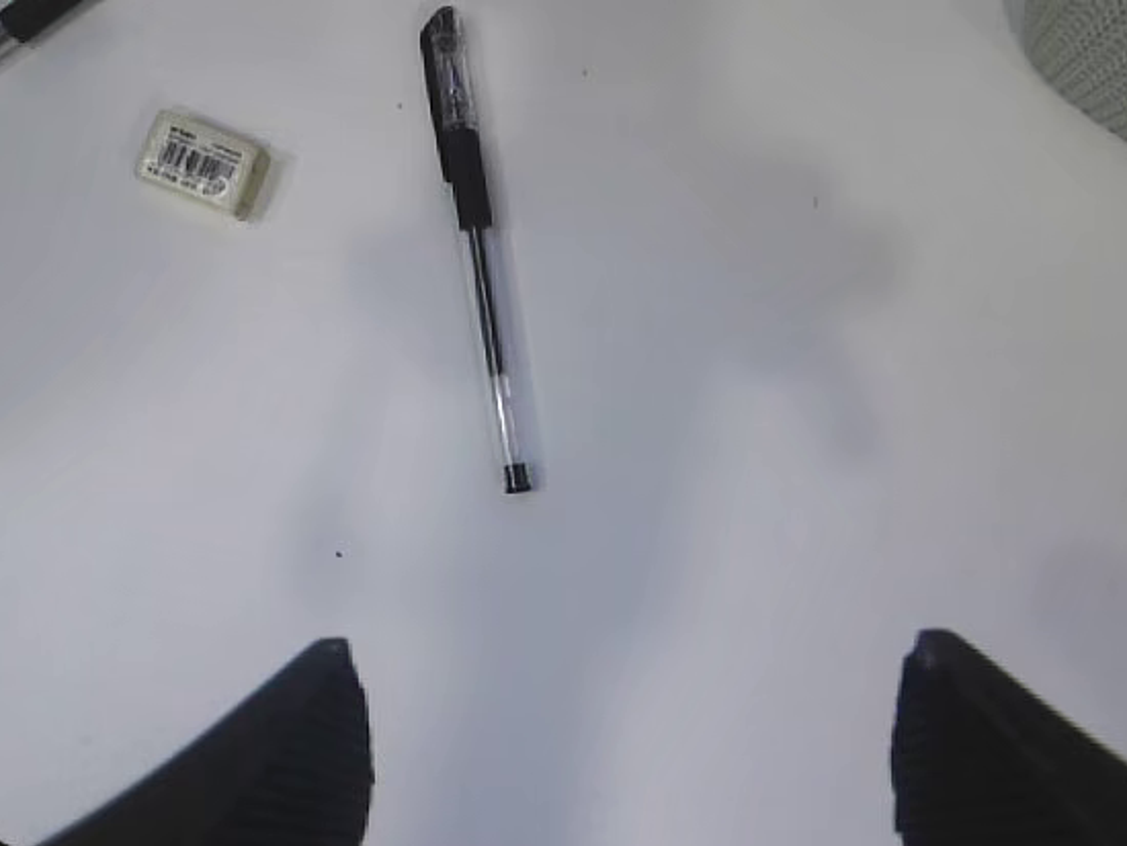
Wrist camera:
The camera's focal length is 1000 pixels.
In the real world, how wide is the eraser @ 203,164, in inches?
roughly 0.9 inches
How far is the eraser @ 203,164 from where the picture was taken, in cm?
roughly 30.7 centimetres
